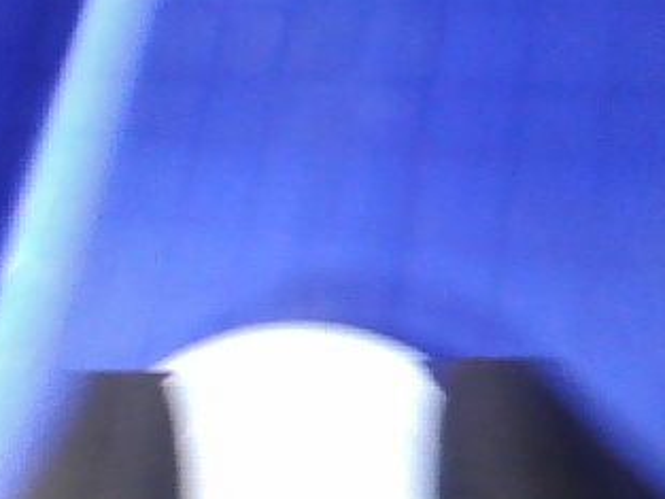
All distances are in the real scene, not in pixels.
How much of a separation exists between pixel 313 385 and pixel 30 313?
11.9cm

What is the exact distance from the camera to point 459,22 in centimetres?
39.1

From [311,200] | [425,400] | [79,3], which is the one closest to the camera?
[425,400]

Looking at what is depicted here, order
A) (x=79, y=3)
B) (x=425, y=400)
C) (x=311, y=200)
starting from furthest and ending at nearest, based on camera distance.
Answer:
(x=79, y=3) → (x=311, y=200) → (x=425, y=400)

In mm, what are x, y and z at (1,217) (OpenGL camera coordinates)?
(-130, 12, -410)

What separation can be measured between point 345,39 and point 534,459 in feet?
1.070

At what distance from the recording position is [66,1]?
1.460 feet

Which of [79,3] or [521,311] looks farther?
[79,3]

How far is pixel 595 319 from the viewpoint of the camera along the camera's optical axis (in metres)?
0.344

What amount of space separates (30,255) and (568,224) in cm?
20.3

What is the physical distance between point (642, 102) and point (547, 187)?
44mm

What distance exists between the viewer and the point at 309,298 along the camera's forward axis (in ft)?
1.211

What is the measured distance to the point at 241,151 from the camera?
399mm

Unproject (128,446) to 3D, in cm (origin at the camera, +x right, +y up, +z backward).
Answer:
(-1.9, -1.8, -9.8)

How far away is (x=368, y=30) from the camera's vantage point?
0.401 m

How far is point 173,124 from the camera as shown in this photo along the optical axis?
0.414 m

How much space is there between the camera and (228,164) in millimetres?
399

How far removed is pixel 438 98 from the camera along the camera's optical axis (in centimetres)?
38.3

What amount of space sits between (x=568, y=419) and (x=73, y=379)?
0.312 m

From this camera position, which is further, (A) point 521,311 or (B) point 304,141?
(B) point 304,141

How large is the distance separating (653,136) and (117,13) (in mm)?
226

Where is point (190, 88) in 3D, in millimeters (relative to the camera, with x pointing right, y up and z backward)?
(-57, 65, -418)
